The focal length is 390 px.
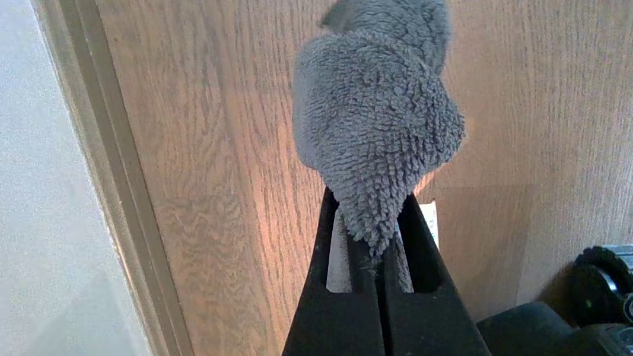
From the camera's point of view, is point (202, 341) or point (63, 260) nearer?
point (63, 260)

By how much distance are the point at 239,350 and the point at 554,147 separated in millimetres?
526

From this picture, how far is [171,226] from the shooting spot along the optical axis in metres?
0.516

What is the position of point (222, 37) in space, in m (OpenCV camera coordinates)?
(-0.101, -0.150, 0.427)

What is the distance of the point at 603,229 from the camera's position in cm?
49.5

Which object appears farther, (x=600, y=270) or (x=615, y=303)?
(x=600, y=270)

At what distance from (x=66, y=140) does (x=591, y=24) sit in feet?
1.809

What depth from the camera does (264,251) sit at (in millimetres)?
527

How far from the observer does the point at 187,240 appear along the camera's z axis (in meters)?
0.523

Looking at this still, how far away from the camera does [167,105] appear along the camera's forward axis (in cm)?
45.6

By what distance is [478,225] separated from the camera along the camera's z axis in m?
0.503

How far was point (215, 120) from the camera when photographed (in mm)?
462

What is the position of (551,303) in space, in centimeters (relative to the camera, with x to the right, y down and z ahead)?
(34.2, 18.3, 54.0)

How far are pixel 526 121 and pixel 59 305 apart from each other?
0.531 meters

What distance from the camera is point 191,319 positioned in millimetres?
572

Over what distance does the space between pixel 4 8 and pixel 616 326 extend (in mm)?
601

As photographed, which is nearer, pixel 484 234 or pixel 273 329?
pixel 484 234
